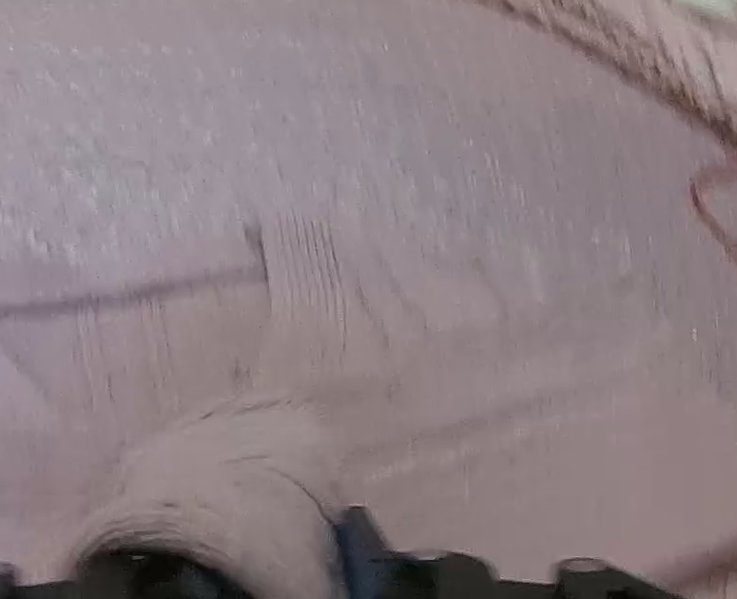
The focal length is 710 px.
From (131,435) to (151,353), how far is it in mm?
44

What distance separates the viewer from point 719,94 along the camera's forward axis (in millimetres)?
642

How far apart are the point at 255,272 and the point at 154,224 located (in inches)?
2.41

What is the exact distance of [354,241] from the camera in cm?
34.4

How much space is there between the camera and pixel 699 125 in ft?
2.170

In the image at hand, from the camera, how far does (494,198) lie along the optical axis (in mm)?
415

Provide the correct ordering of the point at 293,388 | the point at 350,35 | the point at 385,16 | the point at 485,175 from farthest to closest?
1. the point at 385,16
2. the point at 350,35
3. the point at 485,175
4. the point at 293,388

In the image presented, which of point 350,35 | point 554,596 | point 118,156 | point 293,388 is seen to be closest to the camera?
point 554,596

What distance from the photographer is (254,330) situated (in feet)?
0.929

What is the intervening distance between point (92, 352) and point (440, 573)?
0.198 metres

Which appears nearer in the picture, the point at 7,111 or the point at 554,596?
the point at 554,596

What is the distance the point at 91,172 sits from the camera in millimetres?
363

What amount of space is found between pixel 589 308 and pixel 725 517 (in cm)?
12.3

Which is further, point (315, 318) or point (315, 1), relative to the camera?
point (315, 1)

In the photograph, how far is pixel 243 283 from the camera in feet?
1.002

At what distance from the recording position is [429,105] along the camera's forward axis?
0.524 meters

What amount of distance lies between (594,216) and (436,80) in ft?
0.707

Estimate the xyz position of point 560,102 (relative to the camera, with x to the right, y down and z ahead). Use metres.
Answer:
(0.173, -0.176, 0.601)

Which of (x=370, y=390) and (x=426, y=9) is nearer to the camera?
(x=370, y=390)

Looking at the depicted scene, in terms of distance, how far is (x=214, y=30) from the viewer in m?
0.599

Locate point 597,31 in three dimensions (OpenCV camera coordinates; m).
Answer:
(0.285, -0.328, 0.795)

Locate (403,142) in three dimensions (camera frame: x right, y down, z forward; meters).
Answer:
(0.024, -0.103, 0.456)

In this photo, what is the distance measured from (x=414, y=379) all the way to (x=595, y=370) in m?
0.083
